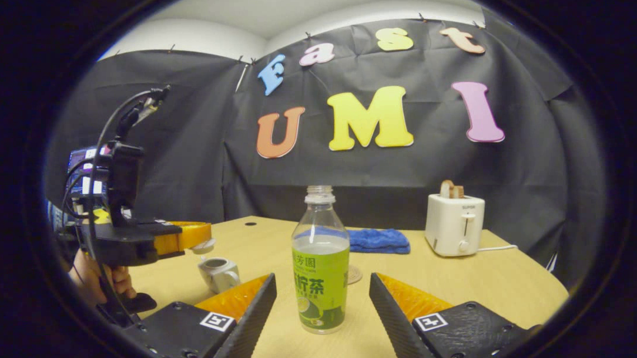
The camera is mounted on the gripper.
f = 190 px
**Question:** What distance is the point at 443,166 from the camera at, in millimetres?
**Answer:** about 563 millimetres

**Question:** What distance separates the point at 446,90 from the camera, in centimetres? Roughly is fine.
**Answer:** about 56 centimetres

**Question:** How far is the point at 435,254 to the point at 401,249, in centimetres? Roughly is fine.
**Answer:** about 10 centimetres

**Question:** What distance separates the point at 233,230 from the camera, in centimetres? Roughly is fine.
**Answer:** about 70 centimetres

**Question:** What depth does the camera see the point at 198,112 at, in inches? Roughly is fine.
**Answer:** about 41 inches

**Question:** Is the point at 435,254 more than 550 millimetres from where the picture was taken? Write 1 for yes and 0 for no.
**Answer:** 0

